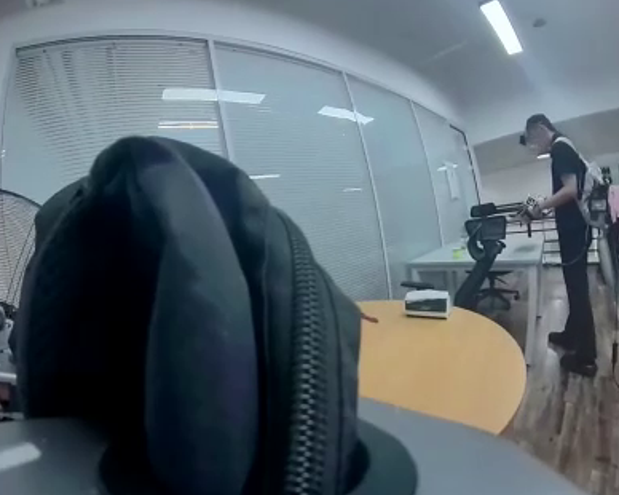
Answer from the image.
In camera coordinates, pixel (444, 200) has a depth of 2.79 m.
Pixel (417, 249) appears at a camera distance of 2.25 m.
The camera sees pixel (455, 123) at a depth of 3.42 m.
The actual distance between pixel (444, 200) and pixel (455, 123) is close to 1.64 m.
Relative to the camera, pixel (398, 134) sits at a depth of 2.26 m.
